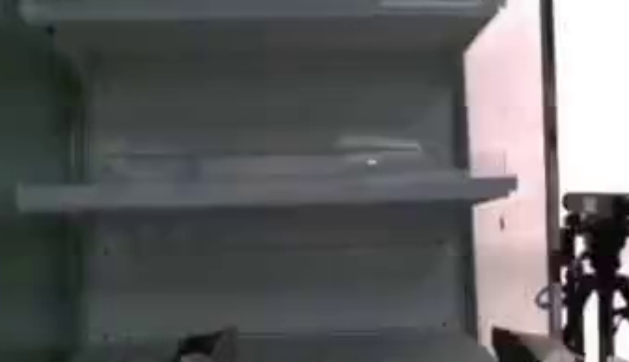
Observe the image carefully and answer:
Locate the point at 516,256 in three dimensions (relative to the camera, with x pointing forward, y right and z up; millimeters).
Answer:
(1516, 502, -188)

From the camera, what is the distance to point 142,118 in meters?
1.477

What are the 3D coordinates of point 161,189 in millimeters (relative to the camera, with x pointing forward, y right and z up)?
(1080, -265, -15)

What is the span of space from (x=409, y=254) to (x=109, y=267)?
70.1cm

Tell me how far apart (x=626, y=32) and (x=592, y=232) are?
79.2 centimetres

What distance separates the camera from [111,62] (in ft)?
4.856

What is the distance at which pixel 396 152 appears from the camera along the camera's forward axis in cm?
151.4

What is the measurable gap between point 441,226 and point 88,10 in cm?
89.8

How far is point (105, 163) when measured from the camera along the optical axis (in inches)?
57.77

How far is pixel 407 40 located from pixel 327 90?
241mm

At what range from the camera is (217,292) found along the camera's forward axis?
1.437 meters

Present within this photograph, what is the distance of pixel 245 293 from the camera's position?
4.726ft

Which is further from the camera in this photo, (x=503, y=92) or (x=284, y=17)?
(x=503, y=92)

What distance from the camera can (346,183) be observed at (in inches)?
43.07

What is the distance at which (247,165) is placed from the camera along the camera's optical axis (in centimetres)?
147.6

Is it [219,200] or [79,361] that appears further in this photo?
[79,361]

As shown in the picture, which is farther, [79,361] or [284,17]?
[79,361]

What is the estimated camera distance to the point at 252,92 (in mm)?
1495

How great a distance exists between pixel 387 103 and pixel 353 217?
294mm

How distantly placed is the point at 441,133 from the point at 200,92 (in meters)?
0.595

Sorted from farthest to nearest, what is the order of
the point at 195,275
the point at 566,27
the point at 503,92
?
1. the point at 566,27
2. the point at 503,92
3. the point at 195,275

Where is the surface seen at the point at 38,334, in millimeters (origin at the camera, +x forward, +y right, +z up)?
(1207, -537, -300)

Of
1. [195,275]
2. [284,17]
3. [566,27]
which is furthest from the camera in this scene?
[566,27]
